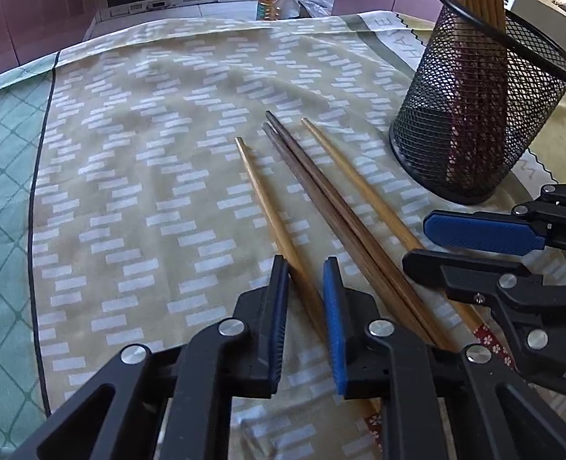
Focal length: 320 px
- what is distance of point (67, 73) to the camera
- 17.6 centimetres
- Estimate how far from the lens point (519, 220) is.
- 11.3 centimetres
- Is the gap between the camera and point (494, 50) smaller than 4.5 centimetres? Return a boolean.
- false
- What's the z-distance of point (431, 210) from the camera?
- 15.3 centimetres
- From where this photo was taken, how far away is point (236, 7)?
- 175.1 centimetres
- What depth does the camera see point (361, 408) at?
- 10.4 centimetres
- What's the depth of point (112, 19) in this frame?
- 157.9 centimetres
